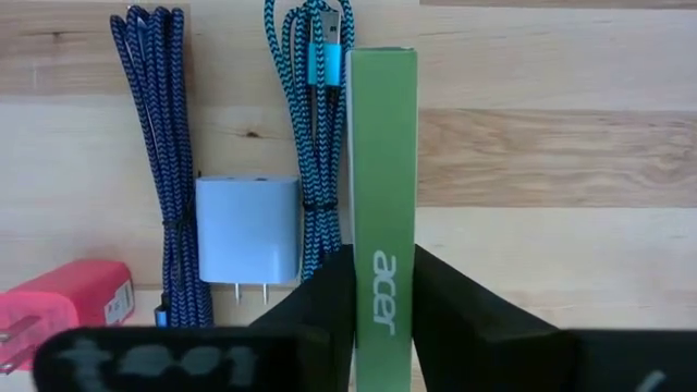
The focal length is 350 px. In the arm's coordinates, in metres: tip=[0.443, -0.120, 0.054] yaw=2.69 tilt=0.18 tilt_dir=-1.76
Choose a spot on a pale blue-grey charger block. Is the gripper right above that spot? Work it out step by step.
Pale blue-grey charger block: at (247, 228)
Where the gripper would land: (383, 260)
Error right in the picture ~ -0.054 m
Error up in the picture ~ 0.002 m
Picture right, in the arm's axes = (cos(yaw), sin(yaw)) = (cos(2.69), sin(2.69)) = (-0.900, 0.436)
Picture up, in the arm's axes = (-sin(yaw), cos(yaw)) = (-0.436, -0.900)
Move = error right * picture right + error up * picture up = -0.054 * (-0.900, 0.436) + 0.002 * (-0.436, -0.900) = (0.048, -0.025) m
Target = tip + move = (0.443, -0.120) + (0.048, -0.025) = (0.491, -0.145) m
Length of the move = sqrt(0.048**2 + (-0.025)**2) = 0.054 m
Lined up (within 0.02 m)? 0.054 >= 0.02, so no
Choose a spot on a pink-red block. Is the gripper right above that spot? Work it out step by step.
Pink-red block: at (60, 310)
Where the gripper would land: (383, 260)
Error right in the picture ~ -0.127 m
Error up in the picture ~ -0.029 m
Picture right, in the arm's axes = (cos(yaw), sin(yaw)) = (cos(2.69), sin(2.69)) = (-0.900, 0.436)
Picture up, in the arm's axes = (-sin(yaw), cos(yaw)) = (-0.436, -0.900)
Move = error right * picture right + error up * picture up = -0.127 * (-0.900, 0.436) + (-0.029) * (-0.436, -0.900) = (0.127, -0.029) m
Target = tip + move = (0.443, -0.120) + (0.127, -0.029) = (0.570, -0.149) m
Length of the move = sqrt(0.127**2 + (-0.029)**2) = 0.130 m
Lined up (within 0.02 m)? 0.130 >= 0.02, so no
